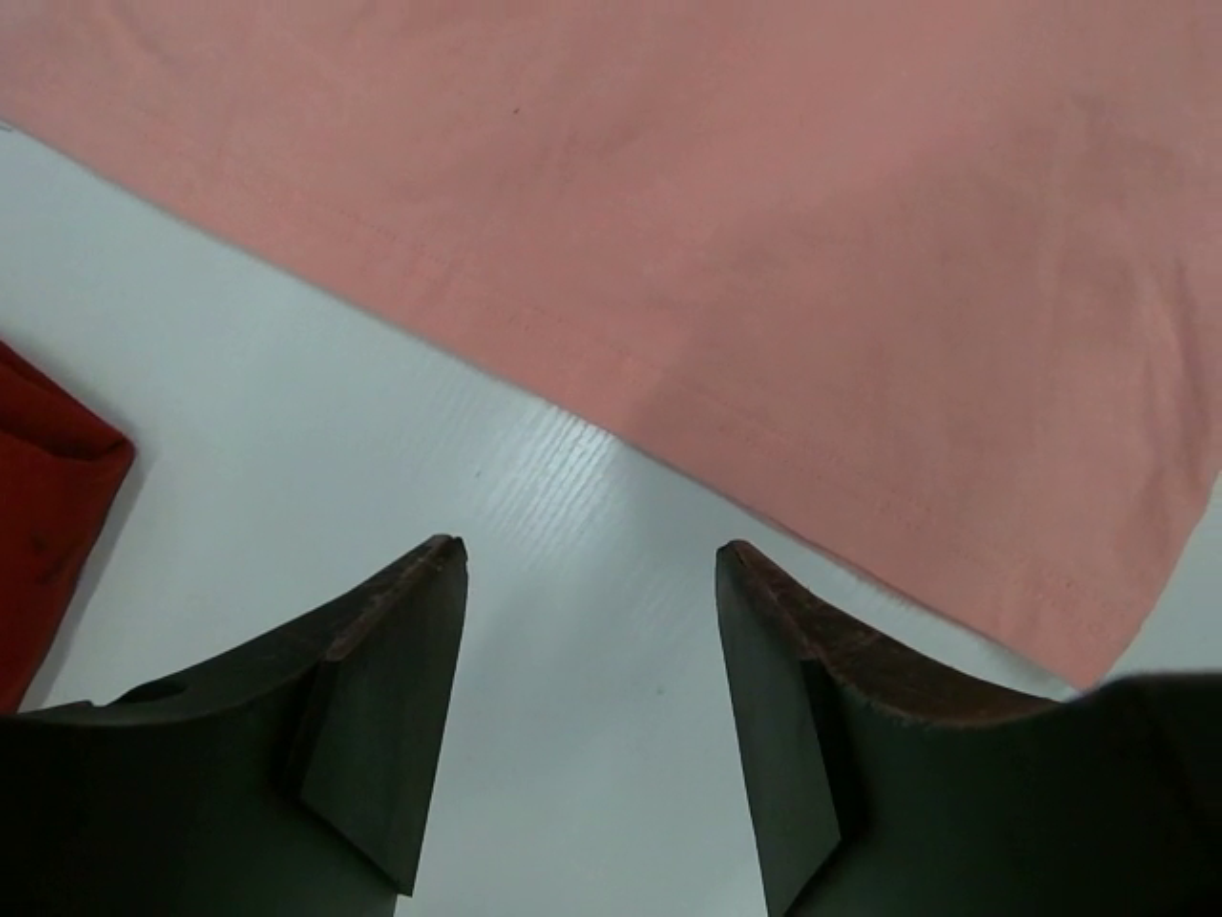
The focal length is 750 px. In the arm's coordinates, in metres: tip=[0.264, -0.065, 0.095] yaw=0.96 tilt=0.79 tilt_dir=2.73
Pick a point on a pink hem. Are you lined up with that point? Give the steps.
Pink hem: at (716, 470)
Going straight down, the gripper lands at: (652, 490)
Gap right in the image ≈ 0.020 m
Gap up in the image ≈ 0.006 m
Image right, in the arm's axes = (cos(yaw), sin(yaw)) = (cos(0.96), sin(0.96)) = (0.574, 0.819)
Image up, in the arm's axes = (-sin(yaw), cos(yaw)) = (-0.819, 0.574)
Move = gap right * image right + gap up * image up = 0.020 * (0.574, 0.819) + 0.006 * (-0.819, 0.574) = (0.007, 0.020) m
New position = tip + move = (0.264, -0.065) + (0.007, 0.020) = (0.271, -0.045) m
Distance to move = sqrt(0.007^2 + 0.020^2) = 0.021 m
Lined up (within 0.02 m)? 0.021 >= 0.02, so no
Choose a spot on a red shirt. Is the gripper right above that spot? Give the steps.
Red shirt: at (39, 518)
Going straight down, the gripper lands at: (652, 490)
Gap right in the image ≈ -0.192 m
Gap up in the image ≈ -0.009 m
Image right, in the arm's axes = (cos(yaw), sin(yaw)) = (cos(0.96), sin(0.96)) = (0.574, 0.819)
Image up, in the arm's axes = (-sin(yaw), cos(yaw)) = (-0.819, 0.574)
Move = gap right * image right + gap up * image up = -0.192 * (0.574, 0.819) + (-0.009) * (-0.819, 0.574) = (-0.103, -0.162) m
New position = tip + move = (0.264, -0.065) + (-0.103, -0.162) = (0.161, -0.227) m
Distance to move = sqrt((-0.103)^2 + (-0.162)^2) = 0.192 m
Lined up (within 0.02 m)? 0.192 >= 0.02, so no
